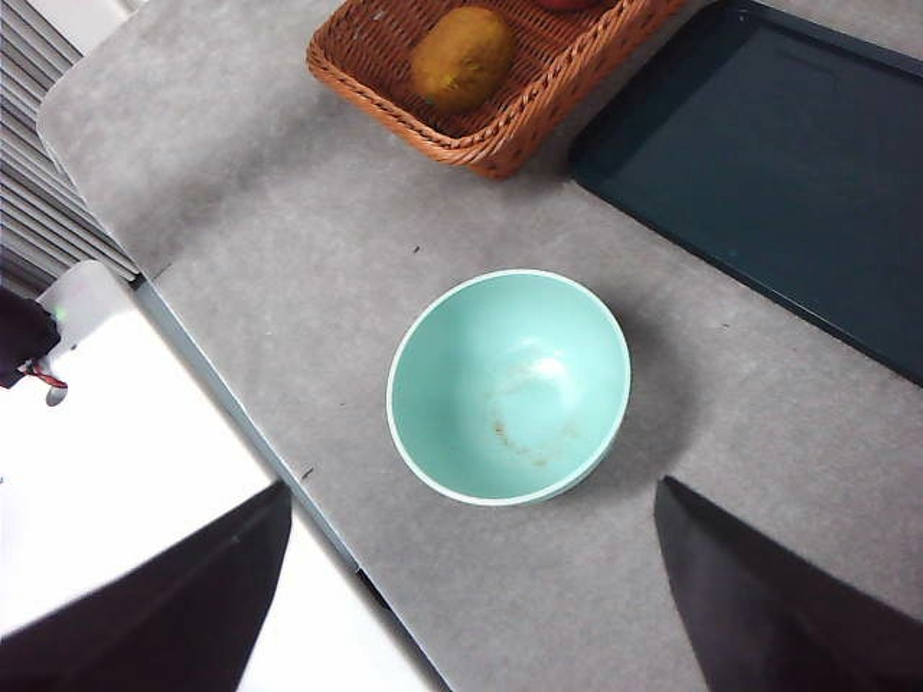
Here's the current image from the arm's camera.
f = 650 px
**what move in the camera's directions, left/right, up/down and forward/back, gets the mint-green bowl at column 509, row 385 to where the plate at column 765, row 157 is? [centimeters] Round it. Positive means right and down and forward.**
+14, -13, +1

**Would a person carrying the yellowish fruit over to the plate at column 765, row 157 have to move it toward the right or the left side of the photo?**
right

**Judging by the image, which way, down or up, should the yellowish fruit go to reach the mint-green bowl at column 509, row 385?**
down

